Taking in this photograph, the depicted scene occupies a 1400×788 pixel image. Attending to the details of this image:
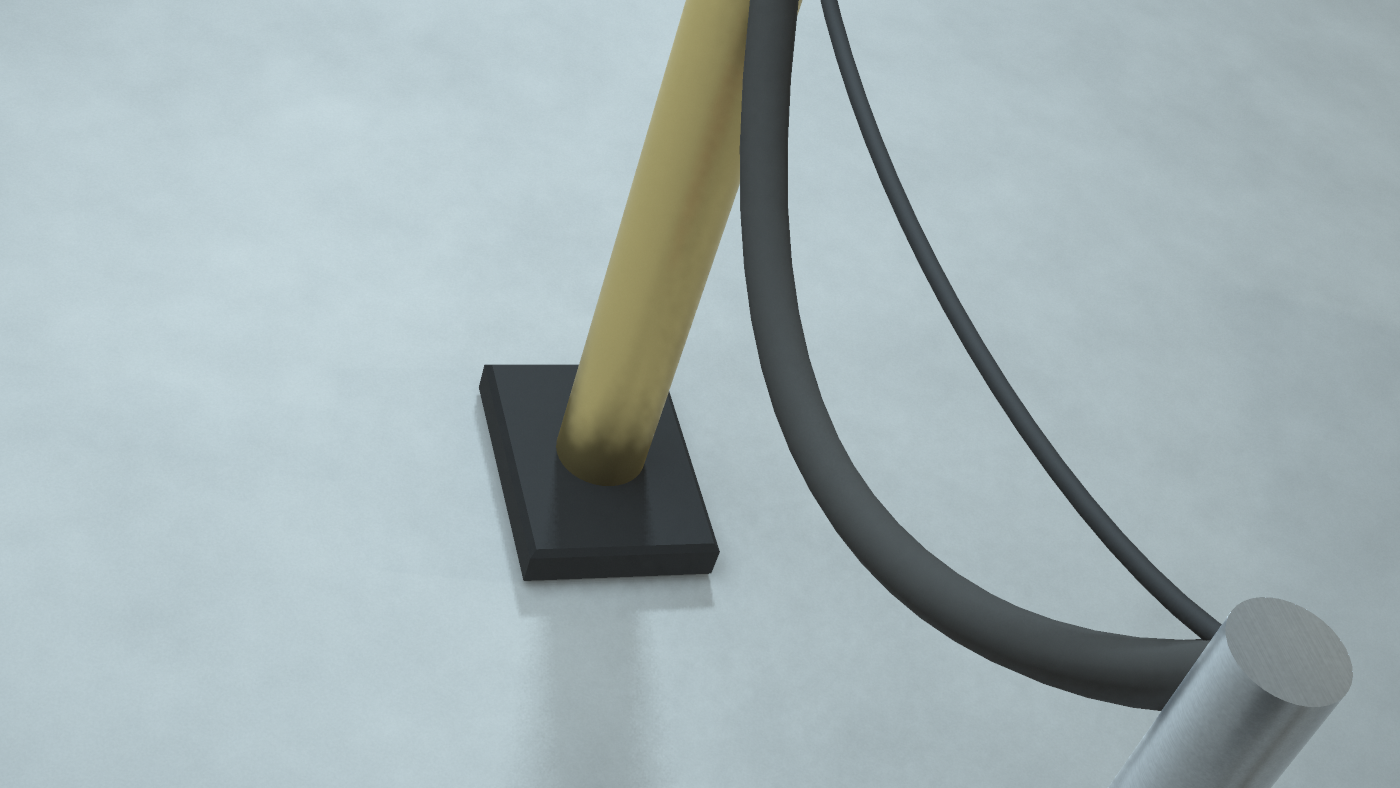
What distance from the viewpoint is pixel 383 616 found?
1.970 ft

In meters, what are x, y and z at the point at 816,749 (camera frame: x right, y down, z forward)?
(0.035, 0.108, 0.606)

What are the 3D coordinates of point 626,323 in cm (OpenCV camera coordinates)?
(-2.2, -2.1, 59.1)

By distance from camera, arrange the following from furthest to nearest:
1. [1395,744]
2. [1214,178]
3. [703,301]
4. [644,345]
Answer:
[1214,178] > [703,301] > [1395,744] > [644,345]

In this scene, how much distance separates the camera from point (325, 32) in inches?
31.13

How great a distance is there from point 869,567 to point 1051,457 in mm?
76

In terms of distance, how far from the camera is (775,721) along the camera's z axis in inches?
24.00

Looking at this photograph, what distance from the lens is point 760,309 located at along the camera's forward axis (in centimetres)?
50.3

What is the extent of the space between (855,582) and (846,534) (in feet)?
0.682

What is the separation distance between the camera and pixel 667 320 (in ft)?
1.931

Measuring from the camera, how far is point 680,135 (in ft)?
1.779

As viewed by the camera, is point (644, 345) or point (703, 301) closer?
point (644, 345)

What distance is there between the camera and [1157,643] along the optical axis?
340mm

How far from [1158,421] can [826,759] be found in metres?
0.223

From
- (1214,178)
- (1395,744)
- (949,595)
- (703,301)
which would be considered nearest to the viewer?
(949,595)

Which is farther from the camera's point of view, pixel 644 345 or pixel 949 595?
pixel 644 345

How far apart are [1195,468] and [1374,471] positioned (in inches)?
3.08

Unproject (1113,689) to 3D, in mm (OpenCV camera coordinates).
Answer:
(72, 51, 348)

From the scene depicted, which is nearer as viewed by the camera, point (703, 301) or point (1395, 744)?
point (1395, 744)

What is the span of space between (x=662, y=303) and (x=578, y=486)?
82 mm

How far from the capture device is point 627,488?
0.641 metres

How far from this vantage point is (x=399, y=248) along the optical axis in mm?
714

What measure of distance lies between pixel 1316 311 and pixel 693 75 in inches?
15.54
